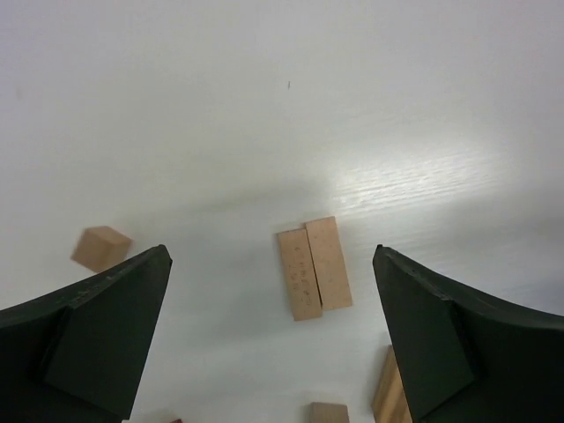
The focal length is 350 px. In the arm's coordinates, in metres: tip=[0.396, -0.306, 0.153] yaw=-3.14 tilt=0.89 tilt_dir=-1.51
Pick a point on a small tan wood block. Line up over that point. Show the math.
Small tan wood block: at (293, 241)
Where the gripper would land: (288, 237)
Gap right in the image ≈ 0.004 m
Gap up in the image ≈ -0.003 m
Image right, in the arm's axes = (cos(yaw), sin(yaw)) = (cos(-3.14), sin(-3.14)) = (-1.000, -0.002)
Image up, in the arm's axes = (-sin(yaw), cos(yaw)) = (0.002, -1.000)
Move = gap right × image right + gap up × image up = 0.004 × (-1.000, -0.002) + (-0.003) × (0.002, -1.000) = (-0.004, 0.003) m
Goal = tip + move = (0.396, -0.306) + (-0.004, 0.003) = (0.392, -0.303) m
Distance to move = √((-0.004)² + 0.003²) = 0.005 m
Lined up already (within 0.02 m)? 0.005 < 0.02, so yes
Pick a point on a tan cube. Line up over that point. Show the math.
Tan cube: at (102, 247)
Where the gripper would land: (288, 237)
Gap right in the image ≈ -0.153 m
Gap up in the image ≈ -0.007 m
Image right, in the arm's axes = (cos(yaw), sin(yaw)) = (cos(-3.14), sin(-3.14)) = (-1.000, -0.002)
Image up, in the arm's axes = (-sin(yaw), cos(yaw)) = (0.002, -1.000)
Move = gap right × image right + gap up × image up = -0.153 × (-1.000, -0.002) + (-0.007) × (0.002, -1.000) = (0.153, 0.007) m
Goal = tip + move = (0.396, -0.306) + (0.153, 0.007) = (0.549, -0.299) m
Distance to move = √(0.153² + 0.007²) = 0.153 m
Lined up already (within 0.02 m)? 0.153 ≥ 0.02, so no
